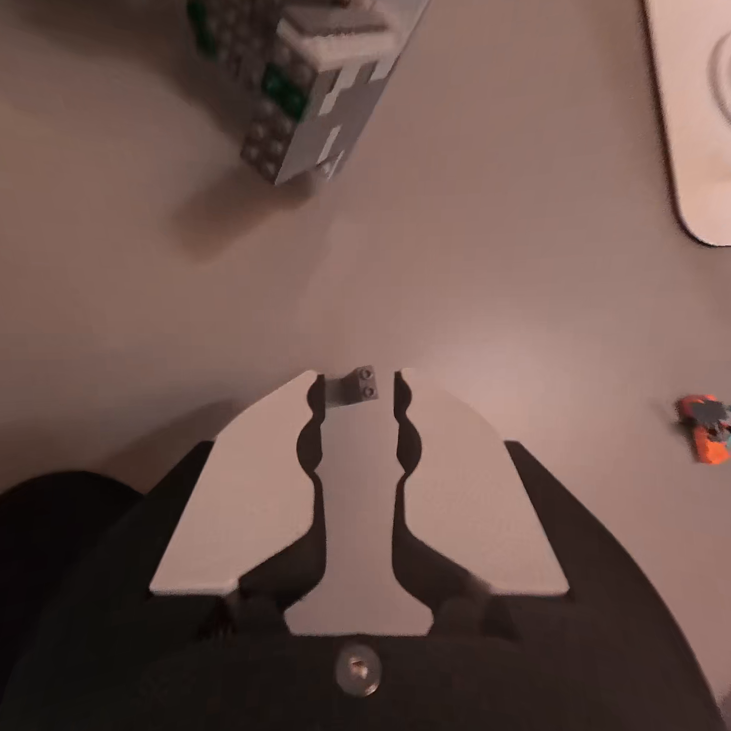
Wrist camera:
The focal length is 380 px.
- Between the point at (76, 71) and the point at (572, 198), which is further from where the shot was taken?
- The point at (572, 198), I'd say.
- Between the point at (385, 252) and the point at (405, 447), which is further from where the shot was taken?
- The point at (385, 252), I'd say.
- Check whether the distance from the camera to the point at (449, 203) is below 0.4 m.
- Yes.
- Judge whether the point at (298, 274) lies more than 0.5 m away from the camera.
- No.
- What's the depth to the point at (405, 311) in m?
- It's about 0.233 m away.
